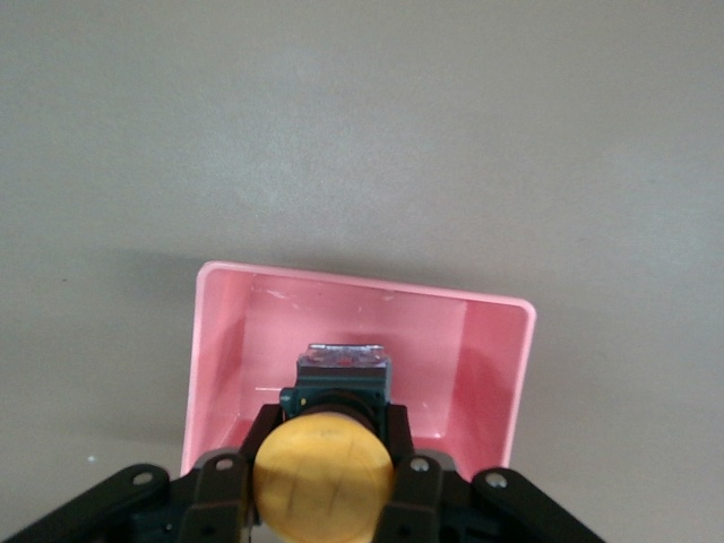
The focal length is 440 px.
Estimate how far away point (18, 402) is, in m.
0.249
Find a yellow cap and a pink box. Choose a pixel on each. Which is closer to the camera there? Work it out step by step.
Yellow cap: at (322, 468), depth ≈ 11.3 cm
Pink box: at (458, 345), depth ≈ 26.3 cm
Depths: 11.3 < 26.3
Closer: yellow cap
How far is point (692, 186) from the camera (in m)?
0.262
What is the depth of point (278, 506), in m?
0.113
